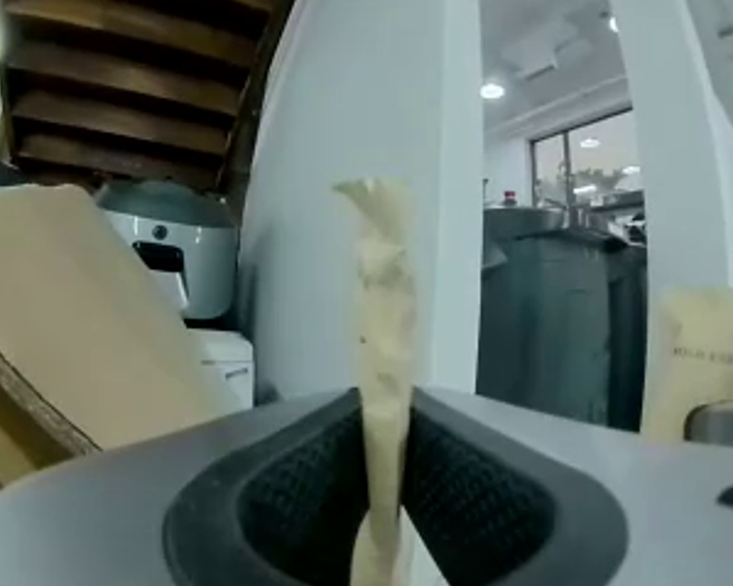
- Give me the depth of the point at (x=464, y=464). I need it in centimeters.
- 8.4cm
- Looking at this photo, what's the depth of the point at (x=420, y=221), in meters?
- 0.576m
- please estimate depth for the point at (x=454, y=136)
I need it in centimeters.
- 54.7cm
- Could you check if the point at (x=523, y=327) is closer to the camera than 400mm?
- No
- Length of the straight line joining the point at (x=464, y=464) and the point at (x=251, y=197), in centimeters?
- 213.1cm
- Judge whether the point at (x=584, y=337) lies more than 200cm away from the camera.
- No
